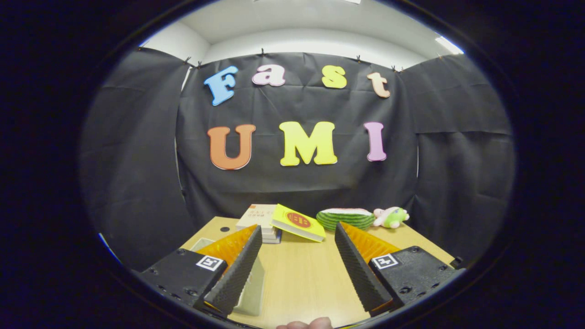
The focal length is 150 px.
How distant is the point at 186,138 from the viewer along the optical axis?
0.846m

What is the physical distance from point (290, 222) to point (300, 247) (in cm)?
13.8

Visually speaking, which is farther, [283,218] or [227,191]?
[227,191]

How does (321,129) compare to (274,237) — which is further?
(321,129)

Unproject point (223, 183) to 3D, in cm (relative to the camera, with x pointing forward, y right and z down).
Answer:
(91.4, -50.0, 9.9)

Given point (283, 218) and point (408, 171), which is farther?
point (408, 171)

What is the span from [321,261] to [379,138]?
0.914 m

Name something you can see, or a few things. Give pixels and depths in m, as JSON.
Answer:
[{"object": "yellow book", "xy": [299, 222], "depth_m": 0.632}, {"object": "watermelon-slice toy", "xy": [346, 218], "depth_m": 0.646}, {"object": "light wooden table", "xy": [301, 273], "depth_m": 0.393}, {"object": "small plush toy", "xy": [391, 217], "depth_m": 0.625}]

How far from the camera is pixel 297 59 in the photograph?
0.820 meters

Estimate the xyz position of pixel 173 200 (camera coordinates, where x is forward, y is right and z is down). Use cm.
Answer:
(80.9, -93.0, 25.9)

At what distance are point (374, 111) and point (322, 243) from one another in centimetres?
100.8

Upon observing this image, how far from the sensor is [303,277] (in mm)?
372

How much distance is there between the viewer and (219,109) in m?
0.868

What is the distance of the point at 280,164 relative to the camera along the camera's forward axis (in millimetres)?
903

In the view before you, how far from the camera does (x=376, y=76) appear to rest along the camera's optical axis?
0.838 m

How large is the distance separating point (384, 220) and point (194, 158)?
127.1 cm

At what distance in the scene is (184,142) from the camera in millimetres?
846

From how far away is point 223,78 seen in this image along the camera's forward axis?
84.8cm
